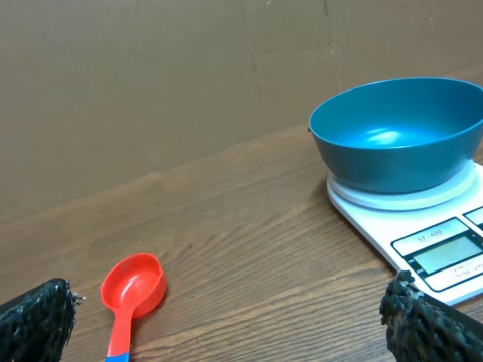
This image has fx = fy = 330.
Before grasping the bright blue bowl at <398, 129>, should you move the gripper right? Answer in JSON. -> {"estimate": true}
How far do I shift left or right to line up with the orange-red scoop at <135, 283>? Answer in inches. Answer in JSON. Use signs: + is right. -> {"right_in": -4}
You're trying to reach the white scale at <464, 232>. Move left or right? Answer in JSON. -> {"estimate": "right"}
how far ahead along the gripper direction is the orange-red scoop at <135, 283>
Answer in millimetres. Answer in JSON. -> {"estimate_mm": 193}
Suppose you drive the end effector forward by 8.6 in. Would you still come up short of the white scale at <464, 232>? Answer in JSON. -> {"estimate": false}
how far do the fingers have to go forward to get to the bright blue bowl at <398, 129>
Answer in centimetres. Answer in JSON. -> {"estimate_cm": 32}
